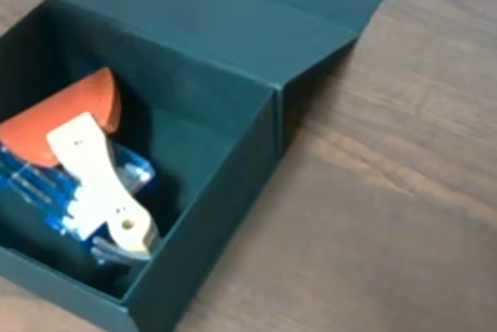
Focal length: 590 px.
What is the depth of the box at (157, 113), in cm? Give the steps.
True size ≈ 21.6 cm
Edge pixels: (17, 26), (266, 182)
Size in pixels = √((266 − 17)² + (182 − 26)²) = 294 px
Distance from the camera = focal length × true size / size in pixels = 590 × 21.6 / 294 = 43.3 cm
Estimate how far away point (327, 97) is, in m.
0.50
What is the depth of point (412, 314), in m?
0.41
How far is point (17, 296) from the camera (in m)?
0.40
